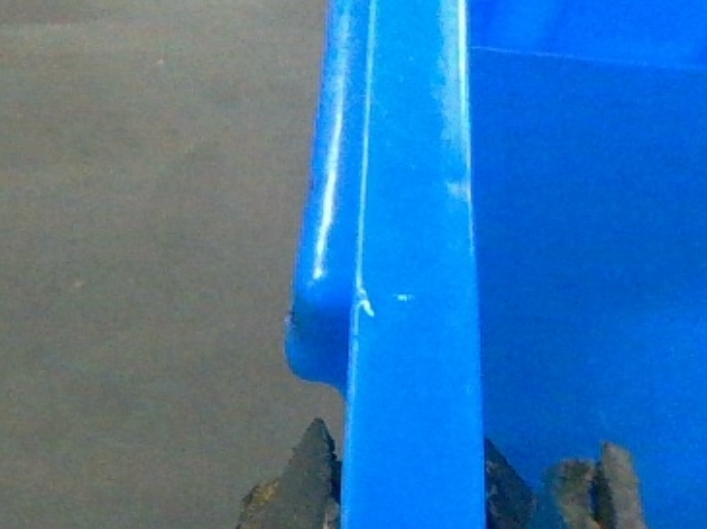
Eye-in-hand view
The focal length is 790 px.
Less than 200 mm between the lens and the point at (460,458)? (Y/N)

Y

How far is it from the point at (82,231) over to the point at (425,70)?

Around 578 mm

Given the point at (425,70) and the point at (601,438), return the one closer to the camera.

The point at (425,70)

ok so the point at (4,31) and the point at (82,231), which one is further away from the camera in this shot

The point at (4,31)

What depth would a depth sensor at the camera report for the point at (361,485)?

Around 77 mm

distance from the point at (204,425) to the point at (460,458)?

Around 409 mm

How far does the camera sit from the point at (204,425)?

Around 469 mm

